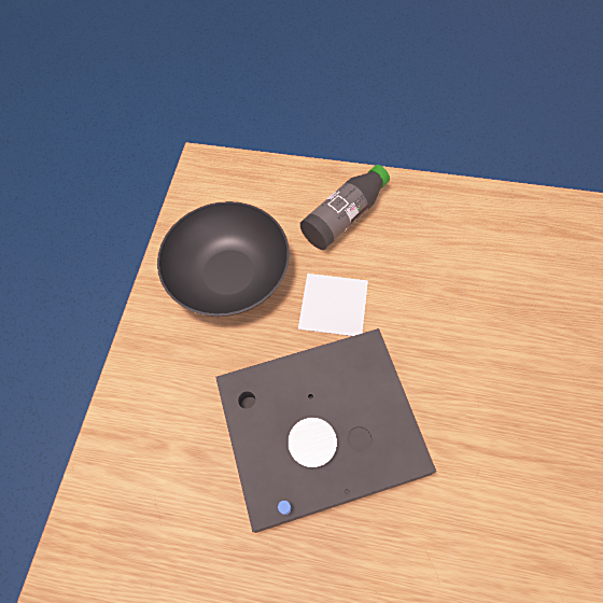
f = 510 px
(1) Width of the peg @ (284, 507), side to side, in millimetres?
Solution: 12
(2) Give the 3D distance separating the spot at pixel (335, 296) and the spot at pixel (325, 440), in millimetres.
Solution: 195
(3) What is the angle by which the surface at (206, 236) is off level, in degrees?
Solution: 39
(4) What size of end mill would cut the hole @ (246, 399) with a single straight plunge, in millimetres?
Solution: 20
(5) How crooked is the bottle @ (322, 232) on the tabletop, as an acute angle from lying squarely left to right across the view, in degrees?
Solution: 46
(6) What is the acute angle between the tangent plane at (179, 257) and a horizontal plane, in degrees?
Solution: 46
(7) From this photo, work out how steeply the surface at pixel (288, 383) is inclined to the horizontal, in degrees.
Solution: 0
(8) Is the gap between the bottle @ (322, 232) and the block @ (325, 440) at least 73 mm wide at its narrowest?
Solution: yes
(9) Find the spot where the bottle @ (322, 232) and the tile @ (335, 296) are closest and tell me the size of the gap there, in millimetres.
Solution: 35
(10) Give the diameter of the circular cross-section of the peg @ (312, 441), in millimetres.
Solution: 51
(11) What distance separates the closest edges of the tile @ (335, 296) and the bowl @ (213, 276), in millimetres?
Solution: 38
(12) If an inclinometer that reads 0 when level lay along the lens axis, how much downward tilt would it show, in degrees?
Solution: 64
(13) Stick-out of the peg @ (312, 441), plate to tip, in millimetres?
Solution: 12
